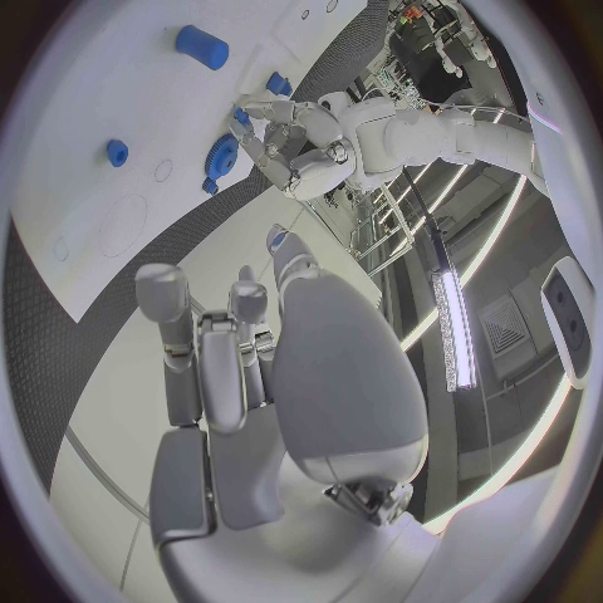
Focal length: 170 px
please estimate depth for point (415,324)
6.0 feet
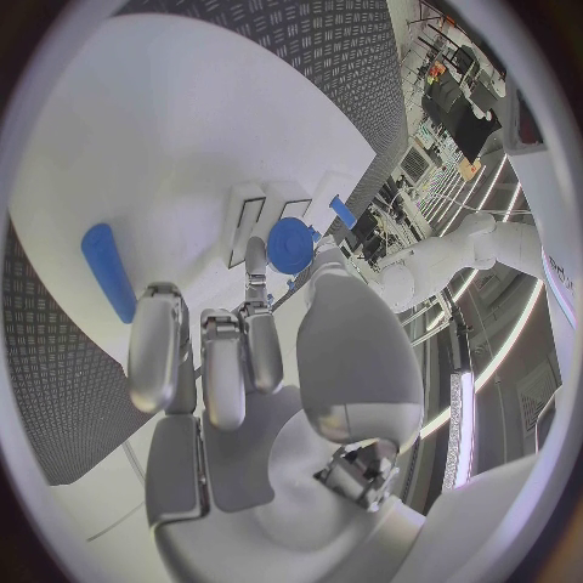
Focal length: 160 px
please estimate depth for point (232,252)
0.4 feet
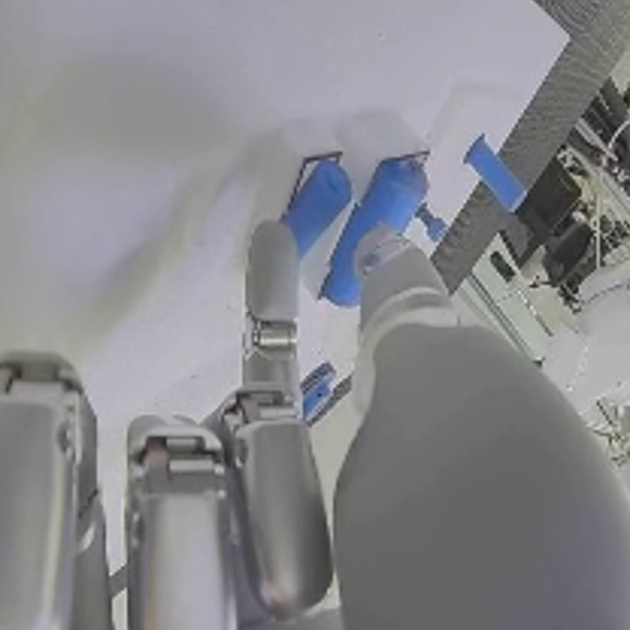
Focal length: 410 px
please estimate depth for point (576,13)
0.8 feet
